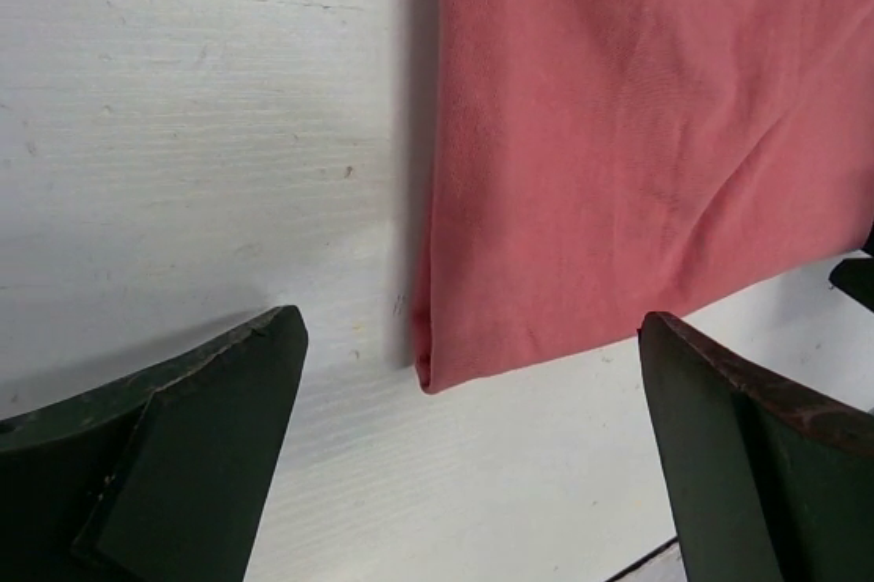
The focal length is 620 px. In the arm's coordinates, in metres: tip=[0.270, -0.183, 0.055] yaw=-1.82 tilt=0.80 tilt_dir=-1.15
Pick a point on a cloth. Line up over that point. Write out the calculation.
Cloth: pixel (676, 47)
Going straight down, the gripper lands at: (389, 270)
Error right in the picture ≈ 0.094 m
Error up in the picture ≈ 0.057 m
Picture right, in the arm's axes = (cos(yaw), sin(yaw)) = (cos(-1.82), sin(-1.82)) = (-0.247, -0.969)
Picture up, in the arm's axes = (-sin(yaw), cos(yaw)) = (0.969, -0.247)
Move = error right × picture right + error up × picture up = 0.094 × (-0.247, -0.969) + 0.057 × (0.969, -0.247) = (0.032, -0.105) m
Goal = tip + move = (0.270, -0.183) + (0.032, -0.105) = (0.302, -0.288) m
Distance to move = √(0.032² + (-0.105)²) = 0.110 m
Lined up already (within 0.02 m)? 0.110 ≥ 0.02, so no
